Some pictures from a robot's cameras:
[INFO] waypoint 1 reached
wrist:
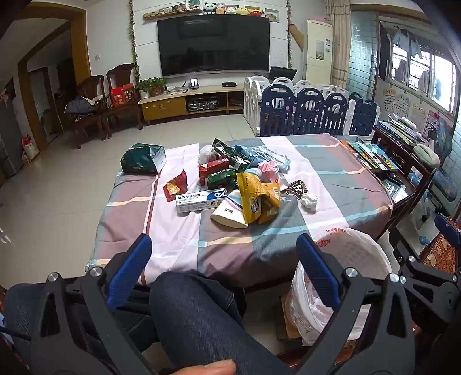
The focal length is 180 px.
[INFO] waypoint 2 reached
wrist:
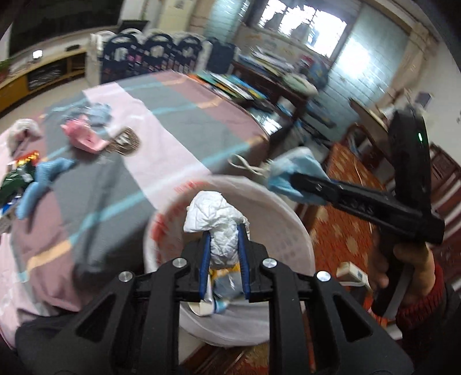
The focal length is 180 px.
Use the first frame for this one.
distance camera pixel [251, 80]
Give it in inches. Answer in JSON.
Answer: {"result_in": 67.2}
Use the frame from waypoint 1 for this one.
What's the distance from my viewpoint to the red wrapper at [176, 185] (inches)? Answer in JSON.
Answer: {"result_in": 19.9}
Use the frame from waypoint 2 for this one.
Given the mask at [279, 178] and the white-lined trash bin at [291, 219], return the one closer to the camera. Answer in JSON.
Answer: {"result": "mask"}
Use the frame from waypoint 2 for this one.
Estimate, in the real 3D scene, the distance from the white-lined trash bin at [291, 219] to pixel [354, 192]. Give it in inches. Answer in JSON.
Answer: {"result_in": 8.9}
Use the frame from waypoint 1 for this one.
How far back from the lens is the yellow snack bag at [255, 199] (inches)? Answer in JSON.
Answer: {"result_in": 14.7}
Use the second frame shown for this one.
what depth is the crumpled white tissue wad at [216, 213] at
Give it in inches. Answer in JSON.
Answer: {"result_in": 4.4}
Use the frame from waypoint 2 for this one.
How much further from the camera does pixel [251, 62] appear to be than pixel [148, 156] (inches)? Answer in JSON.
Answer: {"result_in": 22.0}
